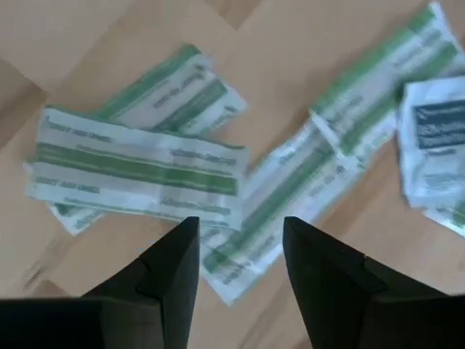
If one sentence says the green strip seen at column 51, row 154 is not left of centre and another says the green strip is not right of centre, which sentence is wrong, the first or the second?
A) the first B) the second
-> A)
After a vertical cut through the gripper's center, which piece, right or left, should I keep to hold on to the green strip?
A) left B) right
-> A)
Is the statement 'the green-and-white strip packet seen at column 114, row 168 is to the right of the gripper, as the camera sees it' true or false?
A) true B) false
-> B)
